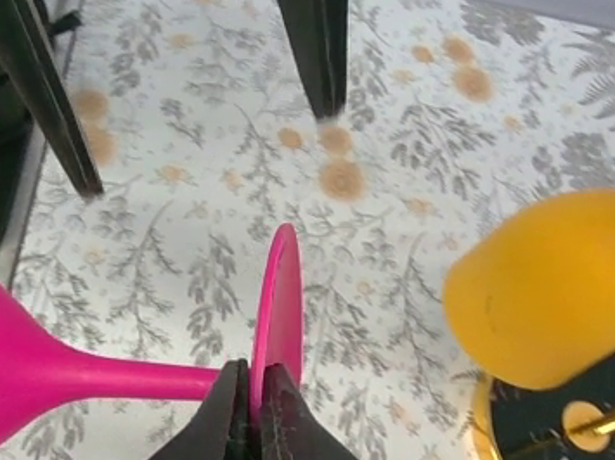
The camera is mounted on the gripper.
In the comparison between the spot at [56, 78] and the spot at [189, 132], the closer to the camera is the spot at [56, 78].
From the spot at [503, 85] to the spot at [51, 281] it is 18 inches.
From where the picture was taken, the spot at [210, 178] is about 21 inches away.
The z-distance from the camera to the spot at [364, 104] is 24 inches.
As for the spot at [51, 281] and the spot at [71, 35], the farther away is the spot at [71, 35].
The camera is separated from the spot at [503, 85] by 26 inches.
